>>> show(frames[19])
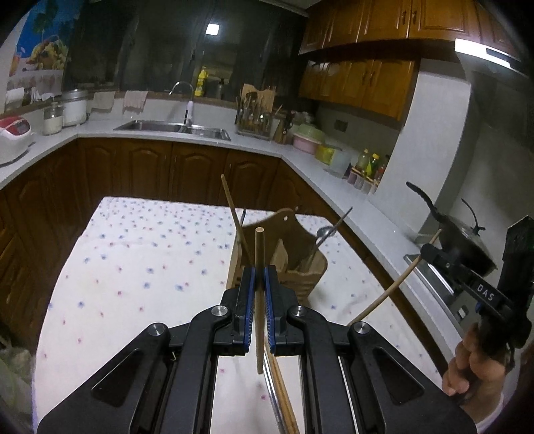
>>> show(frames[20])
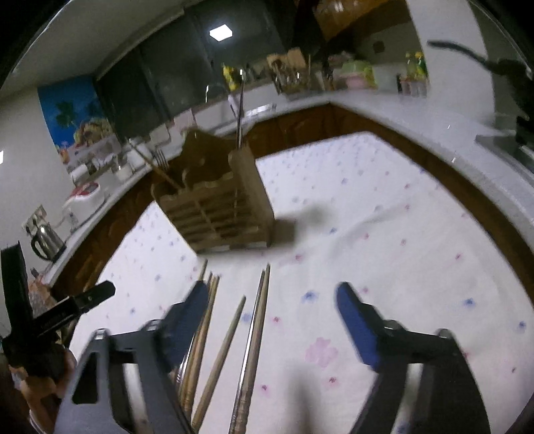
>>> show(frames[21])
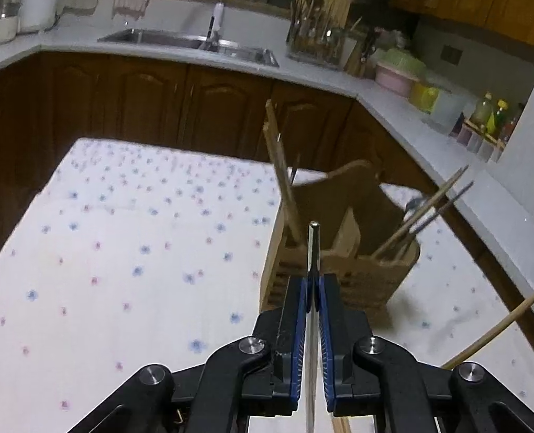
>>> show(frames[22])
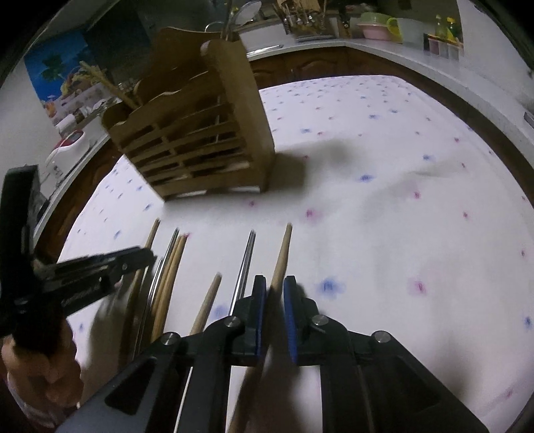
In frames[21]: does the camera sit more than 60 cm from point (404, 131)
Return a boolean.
True

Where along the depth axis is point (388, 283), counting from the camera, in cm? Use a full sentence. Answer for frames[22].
Point (388, 283) lies at roughly 10.9 cm from the camera.

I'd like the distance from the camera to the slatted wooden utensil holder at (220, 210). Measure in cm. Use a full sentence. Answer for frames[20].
The slatted wooden utensil holder at (220, 210) appears at a camera distance of 26.8 cm.

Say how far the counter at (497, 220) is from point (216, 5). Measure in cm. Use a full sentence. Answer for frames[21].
The straight-line distance between the counter at (497, 220) and point (216, 5) is 151.8 cm.

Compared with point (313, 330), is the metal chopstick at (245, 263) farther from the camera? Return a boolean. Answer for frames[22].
True

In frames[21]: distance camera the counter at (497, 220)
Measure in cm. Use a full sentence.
The counter at (497, 220) appears at a camera distance of 61.2 cm.

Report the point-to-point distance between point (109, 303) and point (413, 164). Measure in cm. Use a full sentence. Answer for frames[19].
Point (109, 303) and point (413, 164) sit about 114.5 cm from each other.

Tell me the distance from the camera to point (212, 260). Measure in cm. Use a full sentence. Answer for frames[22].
The range from the camera to point (212, 260) is 15.8 cm.

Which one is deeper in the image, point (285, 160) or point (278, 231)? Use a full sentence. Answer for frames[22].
Of the pair point (278, 231) and point (285, 160), the one farther out is point (285, 160).

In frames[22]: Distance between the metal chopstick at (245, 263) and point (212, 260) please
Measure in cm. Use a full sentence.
The metal chopstick at (245, 263) and point (212, 260) sit about 3.0 cm from each other.

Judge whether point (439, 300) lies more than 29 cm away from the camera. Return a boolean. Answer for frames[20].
False

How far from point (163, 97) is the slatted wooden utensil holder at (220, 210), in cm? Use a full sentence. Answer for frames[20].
The 3D distance between the slatted wooden utensil holder at (220, 210) and point (163, 97) comes to 215.4 cm.

